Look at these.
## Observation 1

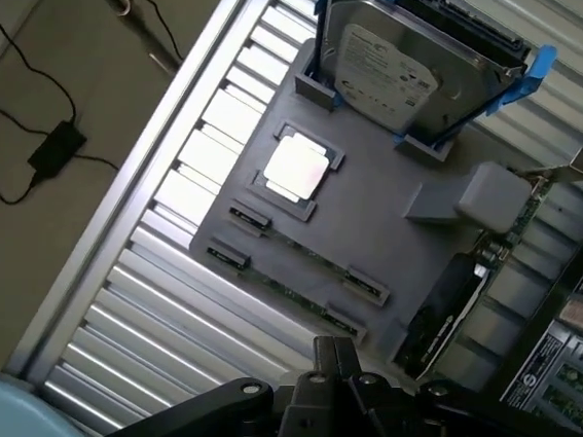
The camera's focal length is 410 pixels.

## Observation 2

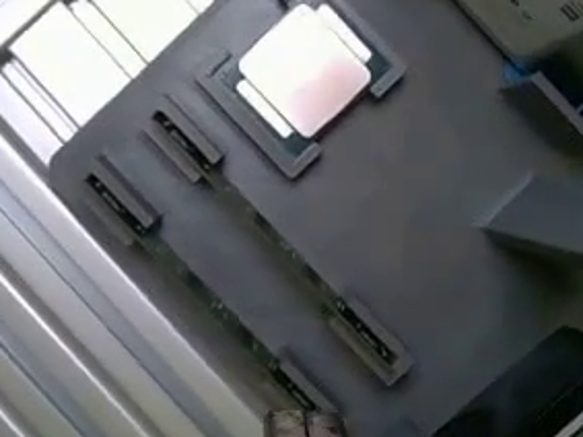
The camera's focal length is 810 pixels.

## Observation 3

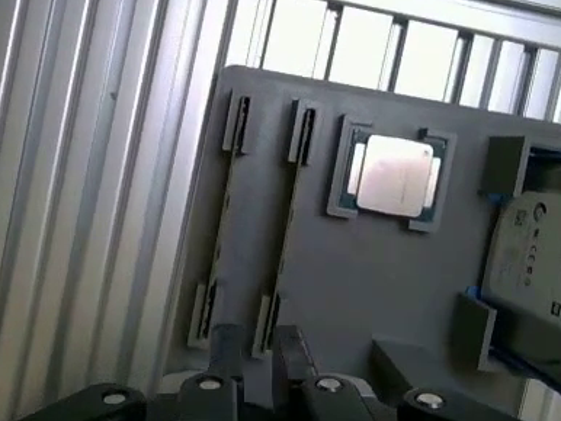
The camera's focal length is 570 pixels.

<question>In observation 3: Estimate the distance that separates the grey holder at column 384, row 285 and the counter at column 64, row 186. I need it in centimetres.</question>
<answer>19.7 centimetres</answer>
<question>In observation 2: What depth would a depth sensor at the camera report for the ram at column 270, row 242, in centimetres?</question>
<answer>33.6 centimetres</answer>
